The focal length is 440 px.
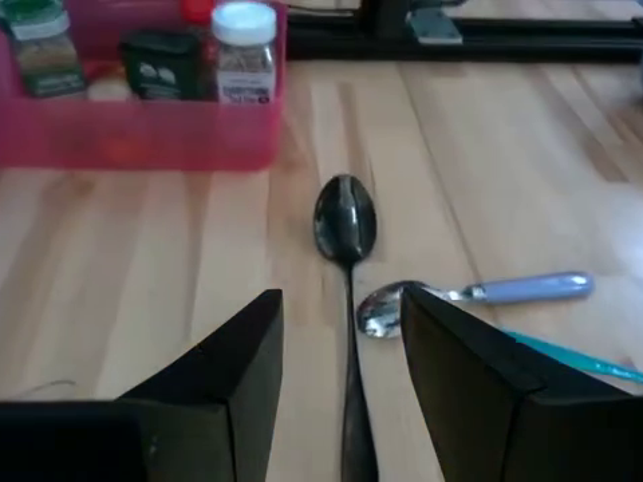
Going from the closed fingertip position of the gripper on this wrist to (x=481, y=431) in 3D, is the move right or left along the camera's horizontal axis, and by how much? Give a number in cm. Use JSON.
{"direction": "right", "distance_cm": 2.0}

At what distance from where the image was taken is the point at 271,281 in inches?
11.27

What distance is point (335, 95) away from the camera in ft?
1.43

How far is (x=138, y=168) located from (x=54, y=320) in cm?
13.9

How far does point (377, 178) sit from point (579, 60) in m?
0.34

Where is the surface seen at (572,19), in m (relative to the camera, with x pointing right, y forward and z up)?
(0.323, 0.564, 0.285)

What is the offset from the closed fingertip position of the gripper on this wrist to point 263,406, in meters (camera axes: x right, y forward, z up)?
(-0.018, -0.029, -0.013)

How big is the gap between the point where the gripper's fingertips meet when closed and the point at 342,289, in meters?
0.18

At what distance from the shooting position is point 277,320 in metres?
0.09

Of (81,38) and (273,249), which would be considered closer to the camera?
(273,249)

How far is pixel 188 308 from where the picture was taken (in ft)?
0.88

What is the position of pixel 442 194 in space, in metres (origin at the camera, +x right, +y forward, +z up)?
(0.096, 0.351, 0.037)

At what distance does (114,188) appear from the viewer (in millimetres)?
334

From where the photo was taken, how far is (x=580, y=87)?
473 millimetres

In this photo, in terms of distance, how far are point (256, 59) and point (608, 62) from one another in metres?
0.44

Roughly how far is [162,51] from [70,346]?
213mm

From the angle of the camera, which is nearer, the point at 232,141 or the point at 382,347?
the point at 382,347

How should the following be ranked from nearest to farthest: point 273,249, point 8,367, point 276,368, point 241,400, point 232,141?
point 241,400 → point 276,368 → point 8,367 → point 273,249 → point 232,141

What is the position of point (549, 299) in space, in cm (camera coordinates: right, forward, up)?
(14.8, 28.6, -3.8)

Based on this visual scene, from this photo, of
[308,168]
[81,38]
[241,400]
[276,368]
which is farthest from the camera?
[81,38]

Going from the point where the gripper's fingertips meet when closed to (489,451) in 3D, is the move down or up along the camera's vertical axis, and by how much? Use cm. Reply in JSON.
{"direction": "down", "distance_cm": 1.7}

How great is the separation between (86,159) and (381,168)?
237 mm

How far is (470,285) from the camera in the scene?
27.9 cm

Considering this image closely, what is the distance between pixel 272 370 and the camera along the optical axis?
0.09m

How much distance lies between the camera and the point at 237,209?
0.33 meters

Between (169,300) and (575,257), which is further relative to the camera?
(575,257)

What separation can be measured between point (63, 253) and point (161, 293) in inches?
3.11
